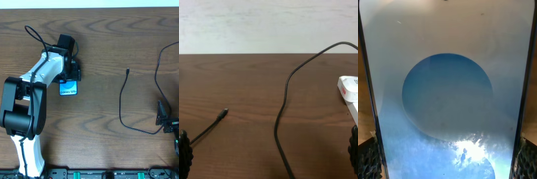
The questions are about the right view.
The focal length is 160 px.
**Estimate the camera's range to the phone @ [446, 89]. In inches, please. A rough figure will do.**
Estimated at 3 in.

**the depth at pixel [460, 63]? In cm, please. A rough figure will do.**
7 cm.

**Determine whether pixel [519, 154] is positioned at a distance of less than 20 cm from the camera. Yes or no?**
yes

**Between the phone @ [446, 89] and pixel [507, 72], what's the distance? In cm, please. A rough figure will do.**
Roughly 3 cm in a straight line.

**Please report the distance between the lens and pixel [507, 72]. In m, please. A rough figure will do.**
That's 0.07 m.

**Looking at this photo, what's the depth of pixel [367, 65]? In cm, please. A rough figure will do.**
Roughly 7 cm.

